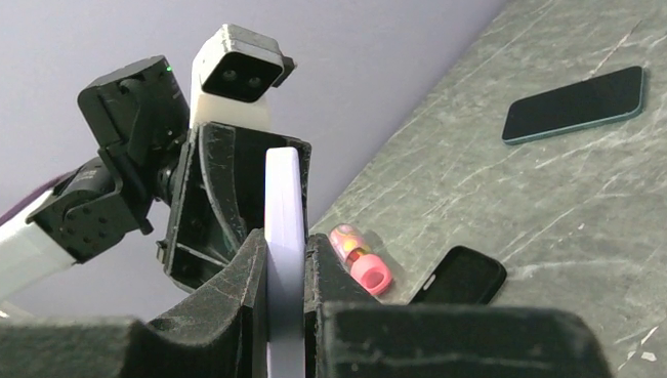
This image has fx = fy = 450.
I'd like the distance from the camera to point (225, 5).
25.7 in
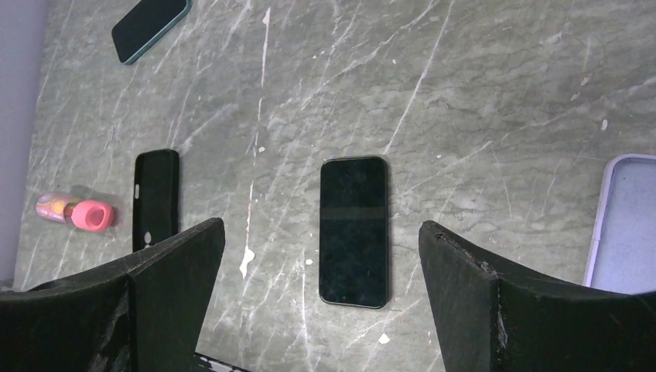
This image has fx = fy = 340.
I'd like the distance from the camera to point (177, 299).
4.2 in
